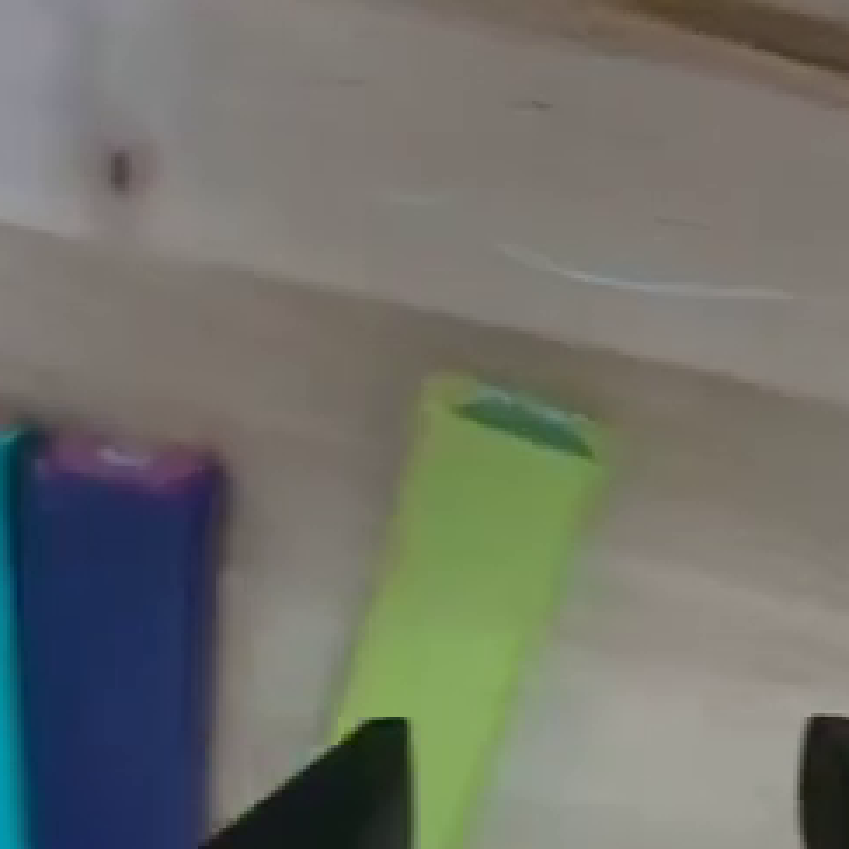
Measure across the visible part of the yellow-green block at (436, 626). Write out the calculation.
Physical span ≈ 2.3 cm
Edge pixels: (374, 605), (532, 660)
Span in the image = √((532 − 374)² + (660 − 605)²) = 167 px
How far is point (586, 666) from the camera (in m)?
0.168
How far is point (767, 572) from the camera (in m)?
0.158
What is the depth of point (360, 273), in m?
0.141
